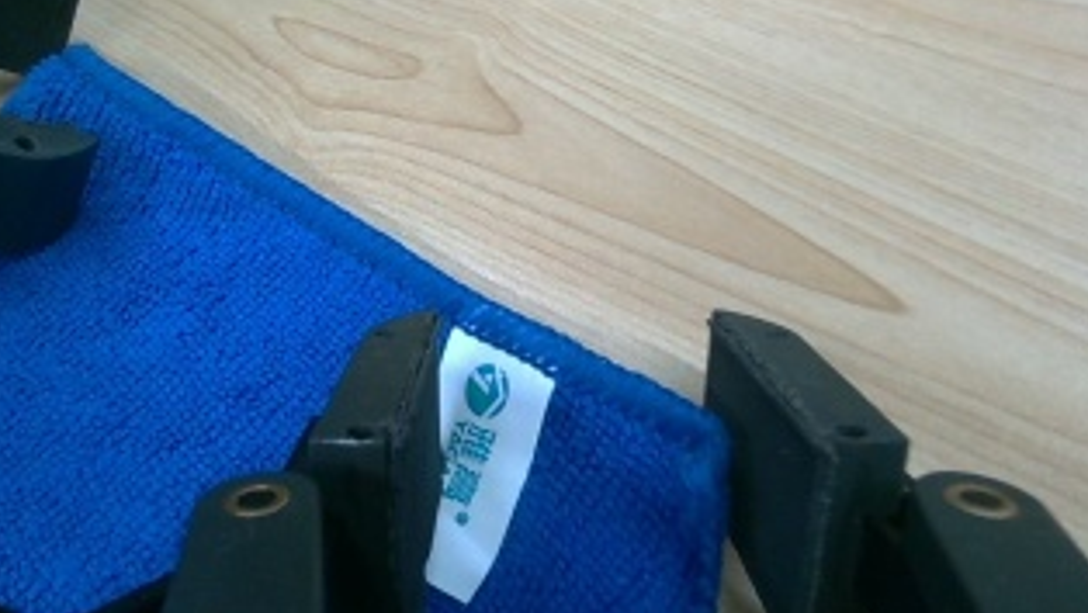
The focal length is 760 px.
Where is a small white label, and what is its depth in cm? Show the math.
Location: (479, 465)
Edge pixels: (430, 584), (504, 350)
Size in pixels = sqrt((504 - 430)**2 + (584 - 350)**2) = 245 px
Physical size ~ 2.9 cm
Distance = focal length * physical size / size in pixels = 760 * 2.9 / 245 = 9.0 cm
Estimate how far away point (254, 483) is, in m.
0.068
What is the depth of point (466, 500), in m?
0.089
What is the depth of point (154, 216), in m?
0.119
